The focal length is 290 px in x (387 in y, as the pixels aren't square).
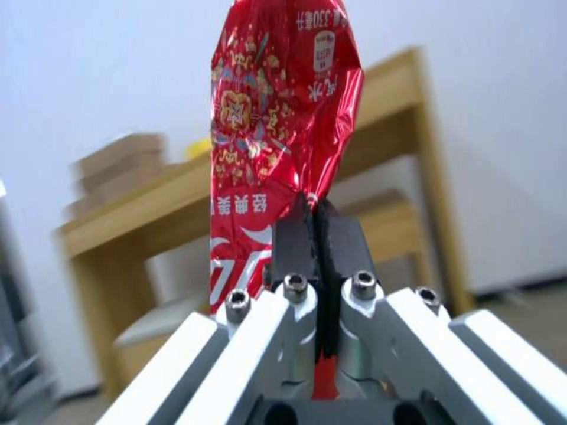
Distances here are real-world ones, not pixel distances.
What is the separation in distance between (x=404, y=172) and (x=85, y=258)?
1310 mm

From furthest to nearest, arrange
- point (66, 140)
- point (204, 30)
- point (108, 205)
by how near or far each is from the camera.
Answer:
point (66, 140), point (204, 30), point (108, 205)

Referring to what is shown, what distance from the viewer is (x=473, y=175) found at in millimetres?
1085

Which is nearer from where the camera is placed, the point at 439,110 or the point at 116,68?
the point at 439,110

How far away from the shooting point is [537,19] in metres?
0.977

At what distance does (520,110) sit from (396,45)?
18.36 inches

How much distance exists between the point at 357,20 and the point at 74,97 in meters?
1.491

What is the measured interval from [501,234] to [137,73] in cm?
169.5

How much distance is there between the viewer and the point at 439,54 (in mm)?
1063

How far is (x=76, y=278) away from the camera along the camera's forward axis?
110.6 cm

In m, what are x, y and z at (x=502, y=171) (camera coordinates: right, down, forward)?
(0.807, -0.111, 1.061)

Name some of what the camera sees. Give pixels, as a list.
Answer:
- crushed red can (278, 136)

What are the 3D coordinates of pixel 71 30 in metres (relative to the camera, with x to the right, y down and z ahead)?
(-1.115, -0.708, 1.497)

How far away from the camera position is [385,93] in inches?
26.51

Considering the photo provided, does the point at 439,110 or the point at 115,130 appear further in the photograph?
the point at 115,130

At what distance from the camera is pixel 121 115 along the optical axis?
148.9 centimetres

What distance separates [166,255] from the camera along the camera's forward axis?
1513mm

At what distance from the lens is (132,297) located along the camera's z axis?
52.09 inches
